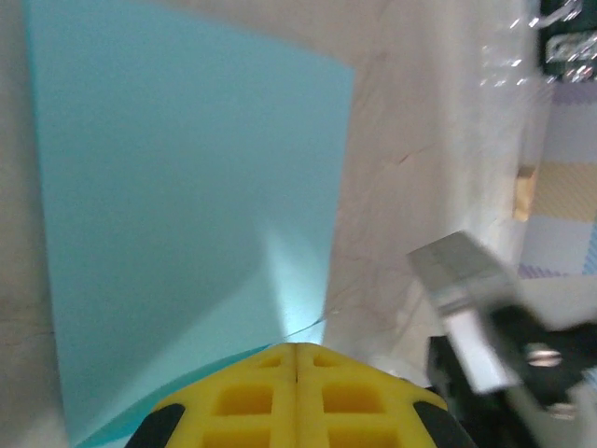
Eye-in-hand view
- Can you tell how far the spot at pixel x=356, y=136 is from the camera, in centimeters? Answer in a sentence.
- The spot at pixel x=356, y=136 lies at roughly 15.6 cm from the camera.
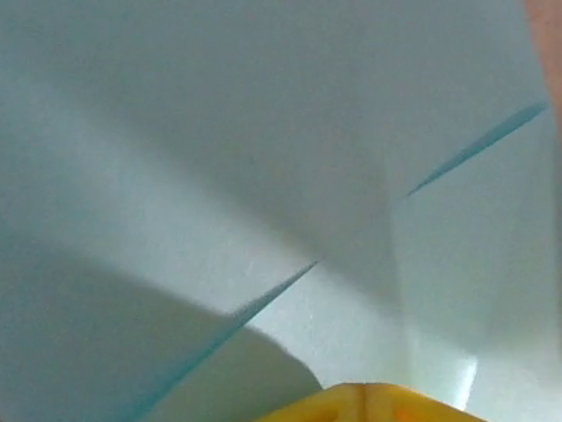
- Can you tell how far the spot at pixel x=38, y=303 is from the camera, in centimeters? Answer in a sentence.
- The spot at pixel x=38, y=303 lies at roughly 7.7 cm from the camera.
